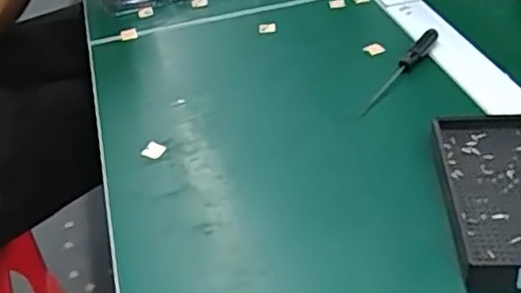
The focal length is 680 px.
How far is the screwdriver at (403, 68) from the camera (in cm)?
57.9
